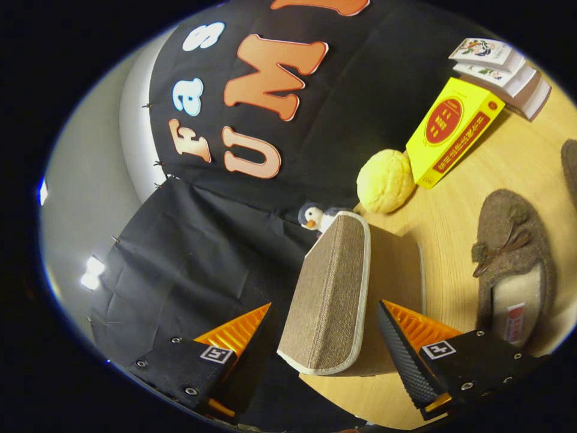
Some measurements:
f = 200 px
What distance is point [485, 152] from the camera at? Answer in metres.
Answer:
0.188 metres.
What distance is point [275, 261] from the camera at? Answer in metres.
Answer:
1.036 metres.
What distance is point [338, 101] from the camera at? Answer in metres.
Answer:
0.511 metres.
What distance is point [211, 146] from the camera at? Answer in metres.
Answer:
0.888 metres.
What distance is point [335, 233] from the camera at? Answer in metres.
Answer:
0.278 metres.
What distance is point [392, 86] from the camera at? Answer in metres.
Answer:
0.392 metres.
